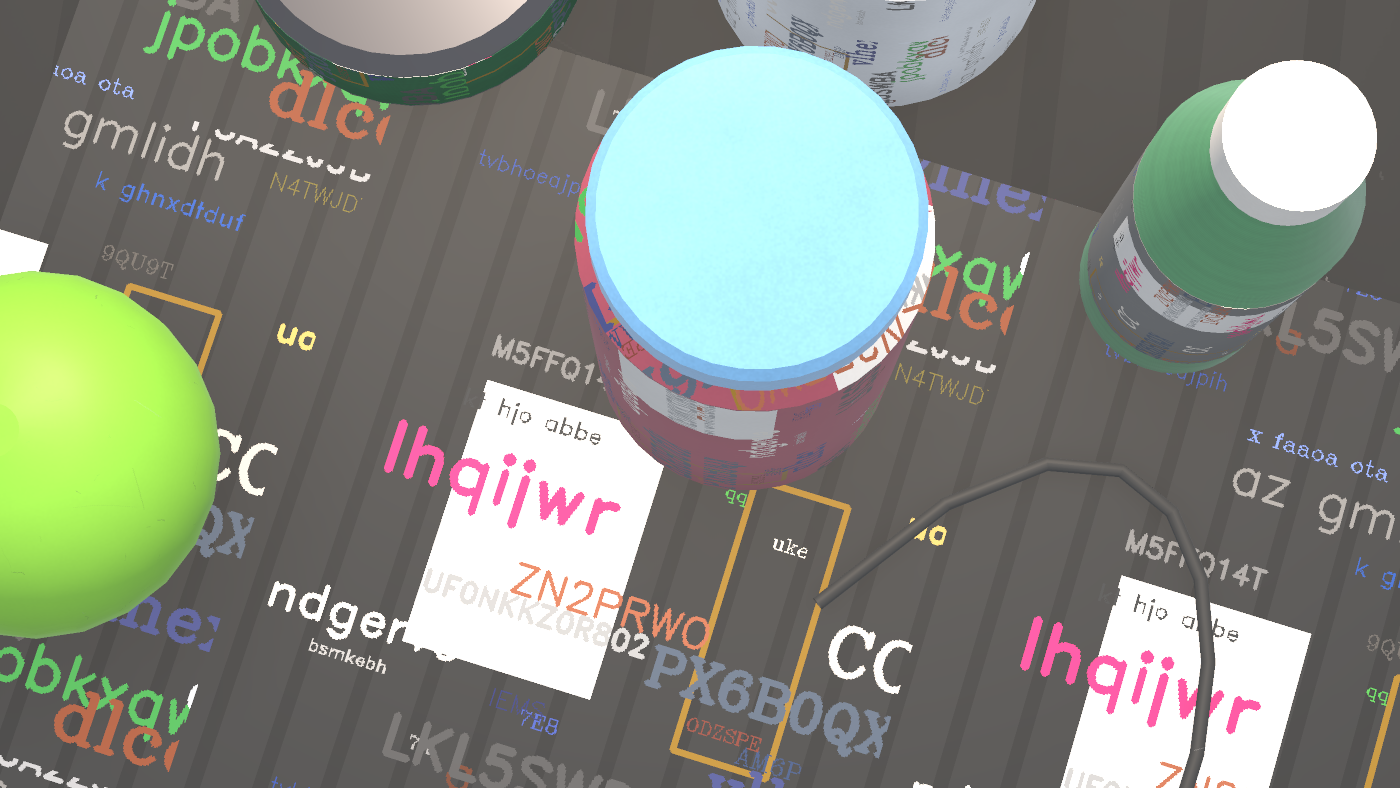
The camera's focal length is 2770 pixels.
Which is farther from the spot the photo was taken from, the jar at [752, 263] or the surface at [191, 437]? the surface at [191, 437]
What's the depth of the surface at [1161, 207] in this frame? 0.572 meters
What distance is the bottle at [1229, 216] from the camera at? 0.554 meters
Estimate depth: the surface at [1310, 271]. 0.570 meters
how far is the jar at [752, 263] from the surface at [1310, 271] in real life 0.126 meters
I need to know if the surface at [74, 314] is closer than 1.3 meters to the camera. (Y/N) Y
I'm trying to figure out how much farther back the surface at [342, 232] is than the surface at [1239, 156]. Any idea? 0.143 meters
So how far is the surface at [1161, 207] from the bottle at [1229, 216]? 0.021 meters
